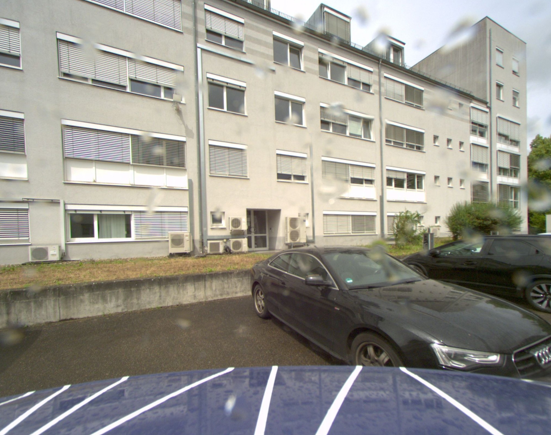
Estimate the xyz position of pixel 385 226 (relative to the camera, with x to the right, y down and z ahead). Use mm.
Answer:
(7169, 615, 16204)

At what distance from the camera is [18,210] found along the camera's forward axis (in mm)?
8513

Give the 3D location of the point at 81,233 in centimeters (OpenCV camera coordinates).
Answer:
(-728, 60, 933)

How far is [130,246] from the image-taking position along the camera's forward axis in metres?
9.87

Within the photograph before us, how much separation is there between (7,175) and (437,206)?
23.6 m

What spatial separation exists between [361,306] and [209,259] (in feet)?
28.1

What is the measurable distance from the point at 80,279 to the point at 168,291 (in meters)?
2.92

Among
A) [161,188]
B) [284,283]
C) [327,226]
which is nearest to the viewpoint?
[284,283]

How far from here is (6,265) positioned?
8.18 m

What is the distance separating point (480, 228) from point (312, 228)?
9.23m

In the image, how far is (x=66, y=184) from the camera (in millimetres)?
9288

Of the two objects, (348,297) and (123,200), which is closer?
(348,297)

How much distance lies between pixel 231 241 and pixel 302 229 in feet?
12.1

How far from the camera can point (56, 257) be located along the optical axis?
28.0ft

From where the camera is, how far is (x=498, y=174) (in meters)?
23.1

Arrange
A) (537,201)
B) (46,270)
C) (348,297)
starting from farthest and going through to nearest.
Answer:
1. (537,201)
2. (46,270)
3. (348,297)

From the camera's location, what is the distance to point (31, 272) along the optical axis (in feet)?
25.0

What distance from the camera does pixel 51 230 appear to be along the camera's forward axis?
8.83 meters

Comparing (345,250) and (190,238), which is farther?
(345,250)

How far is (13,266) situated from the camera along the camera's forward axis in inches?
325

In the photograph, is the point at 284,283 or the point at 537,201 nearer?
the point at 284,283

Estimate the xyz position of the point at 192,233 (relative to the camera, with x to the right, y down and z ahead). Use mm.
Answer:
(-3626, 729, 10840)

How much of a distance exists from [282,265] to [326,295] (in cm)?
141
